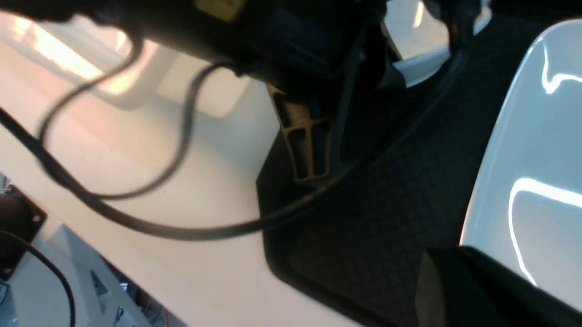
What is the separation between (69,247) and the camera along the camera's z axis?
48.9 cm

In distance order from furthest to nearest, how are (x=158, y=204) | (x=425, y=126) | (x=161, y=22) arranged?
(x=158, y=204)
(x=425, y=126)
(x=161, y=22)

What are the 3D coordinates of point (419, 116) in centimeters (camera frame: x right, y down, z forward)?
(9.9, -4.5, 34.1)

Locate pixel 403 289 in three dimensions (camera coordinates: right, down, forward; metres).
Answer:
(0.080, 0.092, 0.321)

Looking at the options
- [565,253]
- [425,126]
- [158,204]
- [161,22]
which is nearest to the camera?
[161,22]

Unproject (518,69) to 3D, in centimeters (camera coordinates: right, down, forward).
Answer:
(16.6, -7.7, 31.4)

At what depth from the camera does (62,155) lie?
498 mm

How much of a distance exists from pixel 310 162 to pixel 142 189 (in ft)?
0.991

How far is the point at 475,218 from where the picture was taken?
310mm

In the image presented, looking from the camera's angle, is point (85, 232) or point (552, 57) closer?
point (552, 57)

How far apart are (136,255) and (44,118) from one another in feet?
0.782

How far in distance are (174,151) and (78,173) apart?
5.33 inches

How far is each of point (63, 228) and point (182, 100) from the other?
0.213m

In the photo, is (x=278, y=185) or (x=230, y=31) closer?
(x=230, y=31)

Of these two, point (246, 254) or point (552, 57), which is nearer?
point (552, 57)

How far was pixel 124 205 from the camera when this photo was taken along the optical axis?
44.7 cm

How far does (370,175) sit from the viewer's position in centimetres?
35.0

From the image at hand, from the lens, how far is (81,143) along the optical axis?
491mm

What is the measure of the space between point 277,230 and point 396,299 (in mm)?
118

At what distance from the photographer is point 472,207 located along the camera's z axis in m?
0.312

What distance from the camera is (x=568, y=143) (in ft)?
0.979

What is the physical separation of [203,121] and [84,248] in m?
0.227

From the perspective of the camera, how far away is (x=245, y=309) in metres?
0.370
